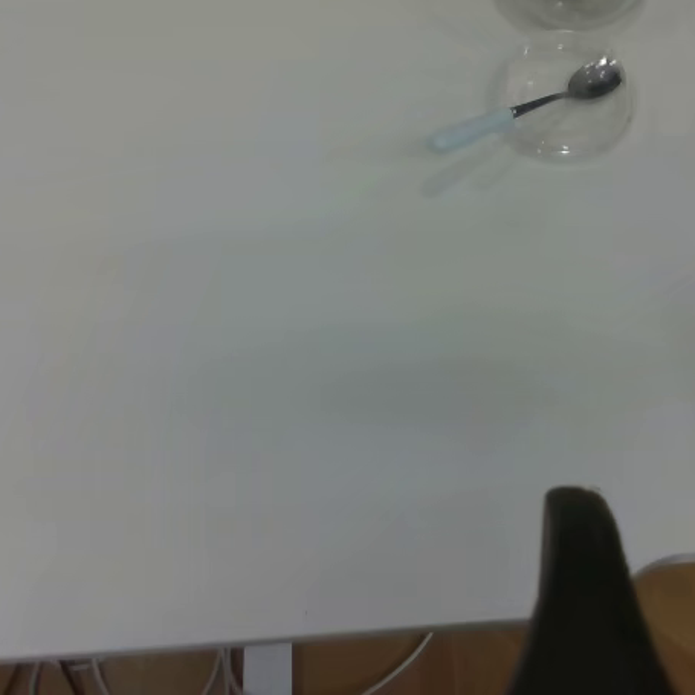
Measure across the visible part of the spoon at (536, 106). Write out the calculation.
Actual span ≈ 12.7 cm
Opposite edges: (436, 152), (620, 69)
Span in the image = √((620 - 436)² + (152 - 69)²) = 202 px
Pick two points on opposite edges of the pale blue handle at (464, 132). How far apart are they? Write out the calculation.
Actual span ≈ 5.5 cm
Opposite edges: (430, 147), (512, 114)
Span in the image = √((512 - 430)² + (147 - 114)²) = 88 px
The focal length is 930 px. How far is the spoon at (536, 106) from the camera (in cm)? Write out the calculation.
Depth = focal length × actual span / span in the image = 930 × 12.7 / 202 = 58.5 cm
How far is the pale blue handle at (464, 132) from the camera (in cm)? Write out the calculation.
Depth = focal length × actual span / span in the image = 930 × 5.5 / 88 = 58.1 cm
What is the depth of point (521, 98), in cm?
58.2
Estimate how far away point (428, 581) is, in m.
0.458
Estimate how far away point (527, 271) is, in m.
0.531
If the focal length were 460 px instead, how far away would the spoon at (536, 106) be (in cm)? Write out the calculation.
Depth = focal length × actual span / span in the image = 460 × 12.7 / 202 = 28.9 cm
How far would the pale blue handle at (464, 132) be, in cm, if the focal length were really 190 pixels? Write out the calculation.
Depth = focal length × actual span / span in the image = 190 × 5.5 / 88 = 11.9 cm
